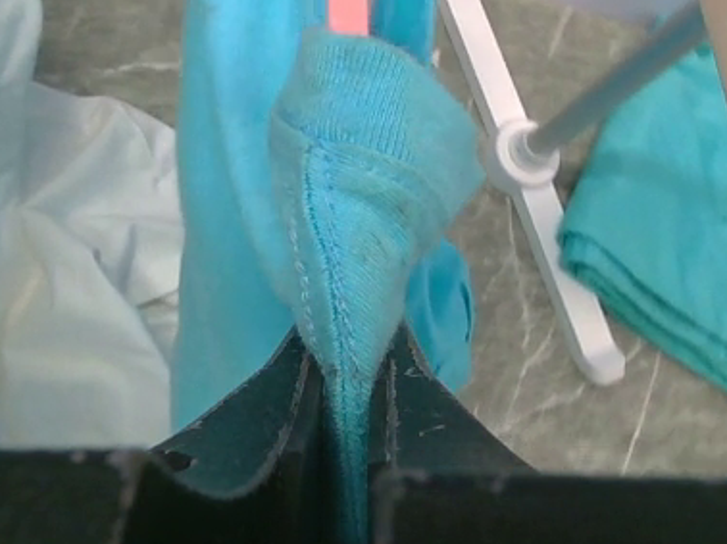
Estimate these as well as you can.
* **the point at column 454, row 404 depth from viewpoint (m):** 0.10
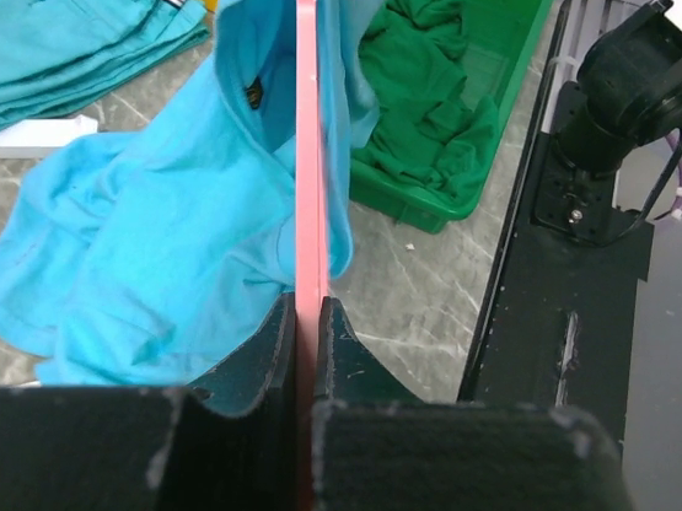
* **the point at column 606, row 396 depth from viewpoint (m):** 0.38
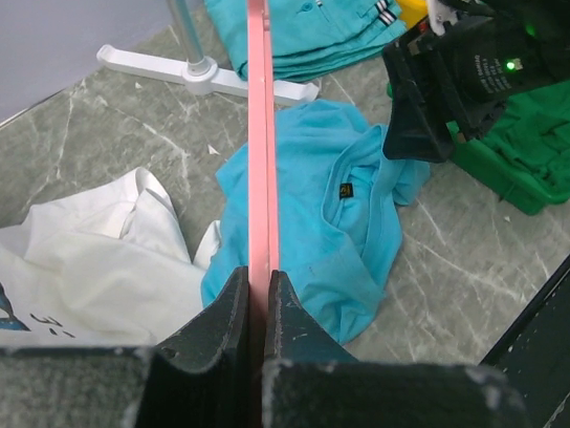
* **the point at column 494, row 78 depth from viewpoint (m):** 0.28
